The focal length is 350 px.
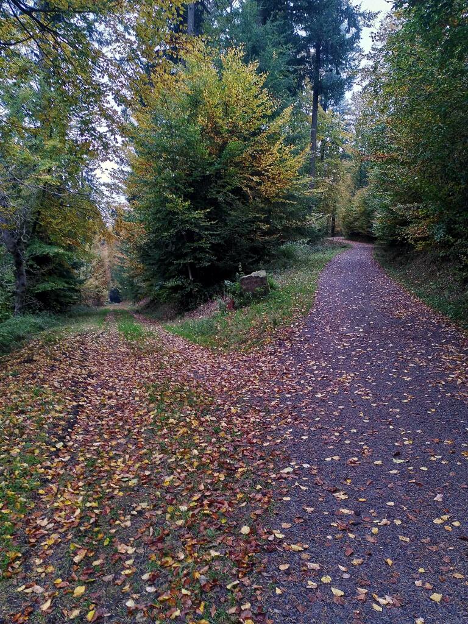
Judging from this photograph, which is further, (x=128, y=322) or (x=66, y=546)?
(x=128, y=322)

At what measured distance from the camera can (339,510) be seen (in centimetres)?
376

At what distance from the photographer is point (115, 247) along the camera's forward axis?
27703mm

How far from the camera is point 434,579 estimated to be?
9.41ft

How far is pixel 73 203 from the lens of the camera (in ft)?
33.6

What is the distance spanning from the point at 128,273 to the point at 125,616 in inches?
899

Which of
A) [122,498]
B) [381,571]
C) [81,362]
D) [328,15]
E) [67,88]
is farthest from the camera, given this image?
[328,15]

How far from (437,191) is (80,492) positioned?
932 centimetres

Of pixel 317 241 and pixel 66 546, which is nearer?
pixel 66 546

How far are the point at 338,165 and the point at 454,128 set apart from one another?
95.3ft

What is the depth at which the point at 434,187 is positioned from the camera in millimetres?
8352

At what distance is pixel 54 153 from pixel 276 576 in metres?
10.7

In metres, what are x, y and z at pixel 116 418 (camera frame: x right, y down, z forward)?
(-2.03, 1.84, 6.08)

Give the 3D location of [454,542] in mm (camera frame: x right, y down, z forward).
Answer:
(1991, 2085, 3199)

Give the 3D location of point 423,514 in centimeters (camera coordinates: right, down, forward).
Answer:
(193, 205, 359)

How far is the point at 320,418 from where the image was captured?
5676 millimetres

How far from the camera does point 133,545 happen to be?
11.5ft

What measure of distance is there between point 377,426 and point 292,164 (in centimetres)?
1436

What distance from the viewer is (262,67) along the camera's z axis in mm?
18531

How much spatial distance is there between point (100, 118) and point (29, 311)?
10.5 meters

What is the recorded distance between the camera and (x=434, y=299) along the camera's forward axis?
10.9 meters

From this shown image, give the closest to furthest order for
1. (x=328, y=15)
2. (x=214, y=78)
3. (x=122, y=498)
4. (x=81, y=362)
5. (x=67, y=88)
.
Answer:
(x=122, y=498)
(x=67, y=88)
(x=81, y=362)
(x=214, y=78)
(x=328, y=15)

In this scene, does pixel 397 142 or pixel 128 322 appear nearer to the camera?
pixel 397 142
